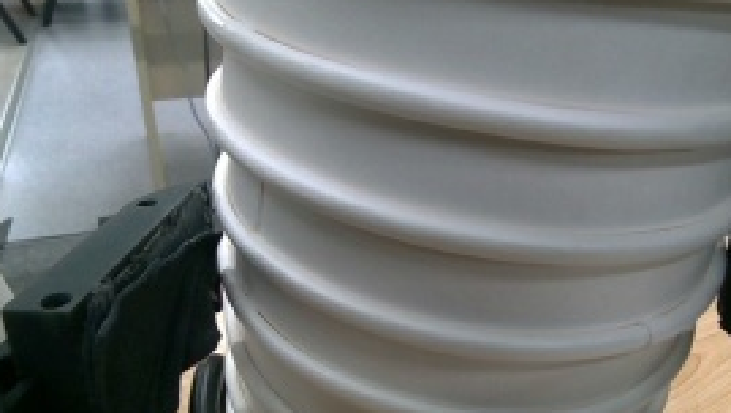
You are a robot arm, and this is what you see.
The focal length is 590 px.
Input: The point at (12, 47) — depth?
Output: 2.762 metres
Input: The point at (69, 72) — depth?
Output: 2.530 metres
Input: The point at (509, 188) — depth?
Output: 0.053 metres
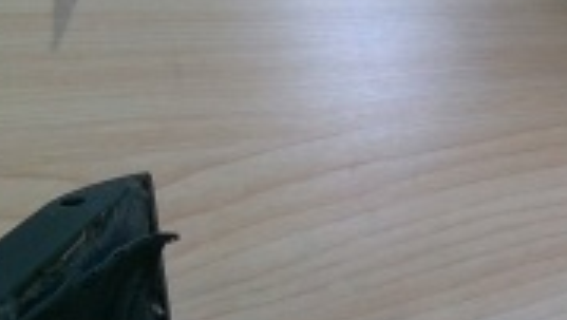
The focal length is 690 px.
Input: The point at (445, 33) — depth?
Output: 0.243 metres
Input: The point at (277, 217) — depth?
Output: 0.179 metres
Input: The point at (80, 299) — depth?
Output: 0.076 metres
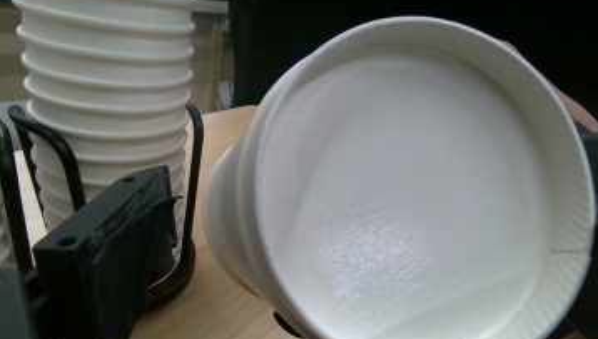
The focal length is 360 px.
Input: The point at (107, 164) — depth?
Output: 0.197 metres
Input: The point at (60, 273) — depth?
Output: 0.063 metres
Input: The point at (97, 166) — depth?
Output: 0.196 metres
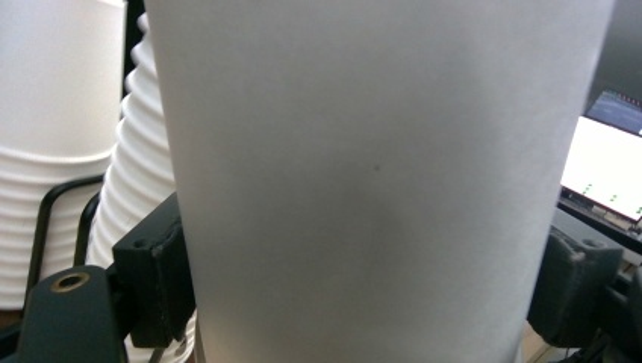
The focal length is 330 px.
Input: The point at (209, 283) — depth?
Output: 0.063 metres
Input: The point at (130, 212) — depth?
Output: 0.172 metres
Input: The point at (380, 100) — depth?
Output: 0.043 metres
